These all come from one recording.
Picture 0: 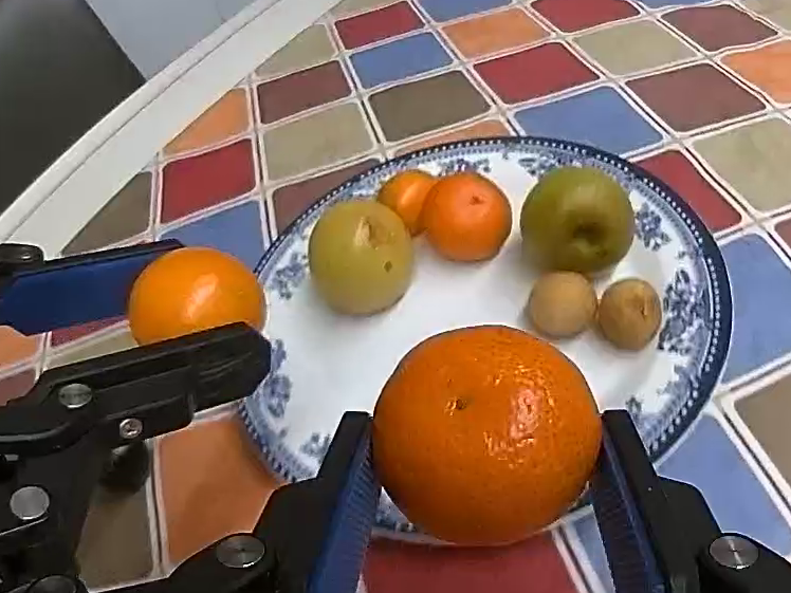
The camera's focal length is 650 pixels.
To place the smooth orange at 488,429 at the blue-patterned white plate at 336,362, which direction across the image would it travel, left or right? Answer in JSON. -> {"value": "left"}
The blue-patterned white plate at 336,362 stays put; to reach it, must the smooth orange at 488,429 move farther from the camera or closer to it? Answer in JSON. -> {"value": "farther"}
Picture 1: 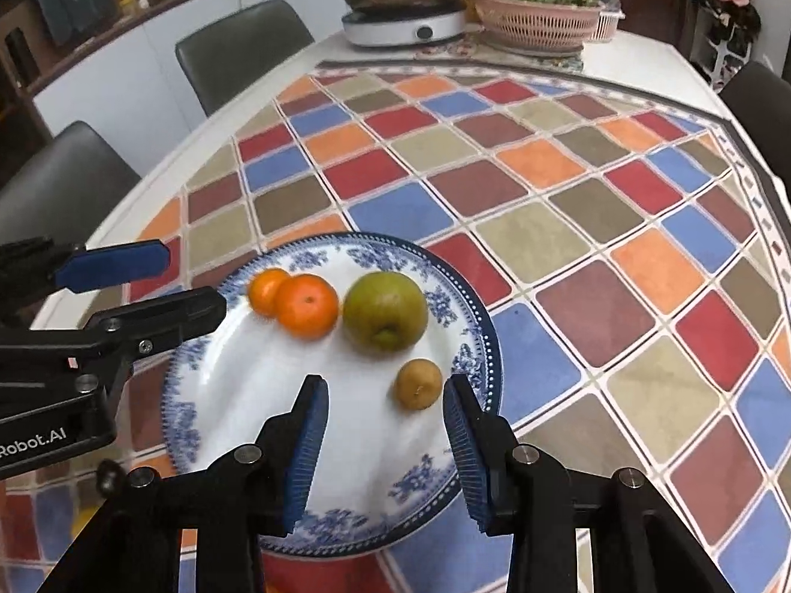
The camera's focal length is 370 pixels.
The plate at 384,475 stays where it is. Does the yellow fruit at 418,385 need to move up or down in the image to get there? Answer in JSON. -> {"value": "down"}
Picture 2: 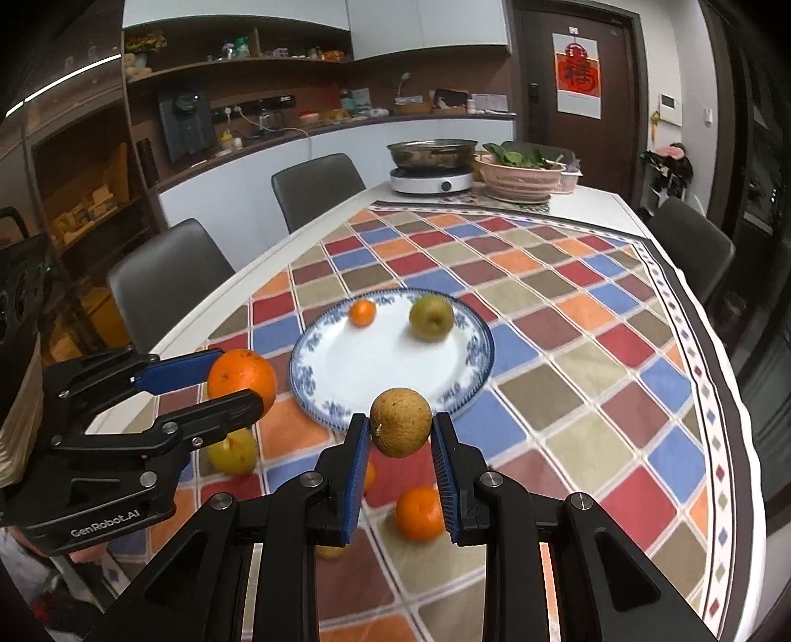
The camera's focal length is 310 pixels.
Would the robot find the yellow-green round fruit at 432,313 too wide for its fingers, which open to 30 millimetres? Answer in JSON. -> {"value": true}
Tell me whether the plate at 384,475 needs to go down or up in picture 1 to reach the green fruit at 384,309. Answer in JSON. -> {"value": "up"}
